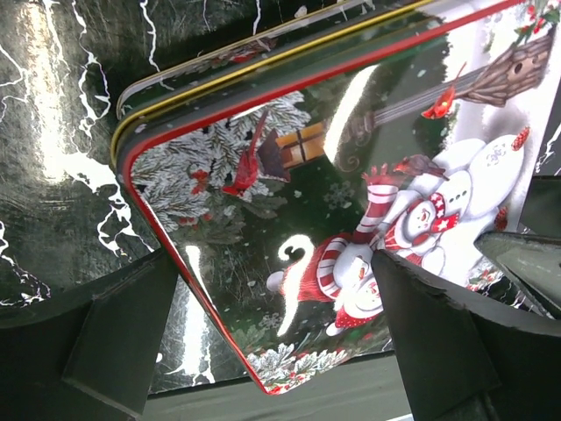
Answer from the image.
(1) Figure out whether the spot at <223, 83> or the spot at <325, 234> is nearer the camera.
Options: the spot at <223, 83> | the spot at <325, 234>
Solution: the spot at <223, 83>
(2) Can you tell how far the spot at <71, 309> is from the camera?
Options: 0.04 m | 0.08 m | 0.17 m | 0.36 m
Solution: 0.08 m
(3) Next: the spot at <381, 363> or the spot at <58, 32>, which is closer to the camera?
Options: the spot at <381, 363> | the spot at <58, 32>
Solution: the spot at <58, 32>
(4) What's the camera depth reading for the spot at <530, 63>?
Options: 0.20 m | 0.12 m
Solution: 0.12 m
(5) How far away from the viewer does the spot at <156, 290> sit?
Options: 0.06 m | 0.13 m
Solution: 0.13 m
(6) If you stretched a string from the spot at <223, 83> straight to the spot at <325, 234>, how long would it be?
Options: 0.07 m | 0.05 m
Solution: 0.07 m
